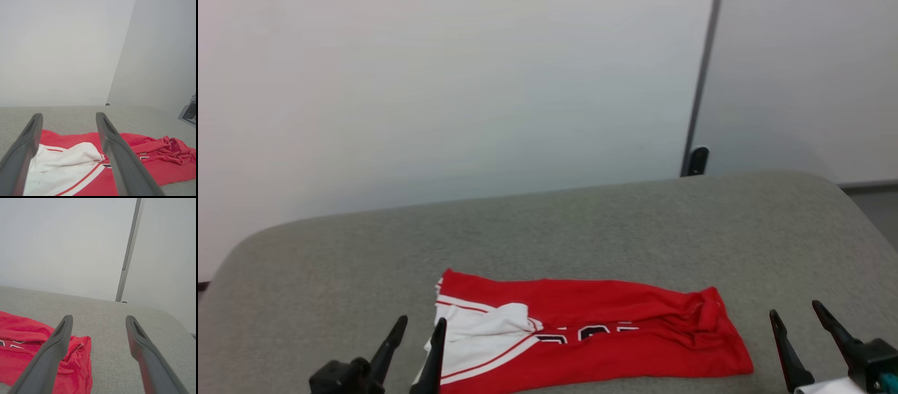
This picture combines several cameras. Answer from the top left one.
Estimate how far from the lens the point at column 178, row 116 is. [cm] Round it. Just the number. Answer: 143
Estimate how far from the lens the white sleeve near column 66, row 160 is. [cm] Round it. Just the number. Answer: 24
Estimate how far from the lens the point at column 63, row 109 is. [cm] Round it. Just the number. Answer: 48
